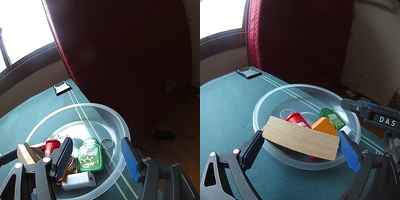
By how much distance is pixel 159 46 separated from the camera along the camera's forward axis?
67.0 cm

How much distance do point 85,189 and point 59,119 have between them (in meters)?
0.189

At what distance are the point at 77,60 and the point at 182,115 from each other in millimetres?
1205

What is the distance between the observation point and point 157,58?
69.4 centimetres

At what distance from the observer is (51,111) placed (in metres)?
0.335

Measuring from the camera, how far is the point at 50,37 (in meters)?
0.695

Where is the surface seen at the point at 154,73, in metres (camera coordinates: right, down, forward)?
(0.434, -0.225, 0.731)

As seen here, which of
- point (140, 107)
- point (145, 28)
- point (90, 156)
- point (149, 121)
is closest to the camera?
point (90, 156)

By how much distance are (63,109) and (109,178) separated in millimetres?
207

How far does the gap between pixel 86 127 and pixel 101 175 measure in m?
0.122

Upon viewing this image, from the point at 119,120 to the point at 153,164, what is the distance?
0.125 meters

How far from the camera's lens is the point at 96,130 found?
21.9cm

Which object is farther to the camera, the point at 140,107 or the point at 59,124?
the point at 140,107

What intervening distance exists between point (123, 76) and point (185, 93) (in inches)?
48.54

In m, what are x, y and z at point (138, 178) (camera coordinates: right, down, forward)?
(0.029, 0.056, 0.056)

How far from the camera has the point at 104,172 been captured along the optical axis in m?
0.136

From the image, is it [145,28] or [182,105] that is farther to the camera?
[182,105]

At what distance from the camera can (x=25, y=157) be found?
0.370 feet

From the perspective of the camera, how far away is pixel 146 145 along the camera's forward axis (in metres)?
0.789

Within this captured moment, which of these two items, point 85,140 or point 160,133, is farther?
point 160,133

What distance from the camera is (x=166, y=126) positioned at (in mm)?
876

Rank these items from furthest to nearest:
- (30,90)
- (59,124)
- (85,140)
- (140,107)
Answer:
(140,107), (30,90), (59,124), (85,140)

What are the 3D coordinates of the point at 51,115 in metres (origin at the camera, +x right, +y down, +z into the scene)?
(-0.128, 0.038, 0.249)
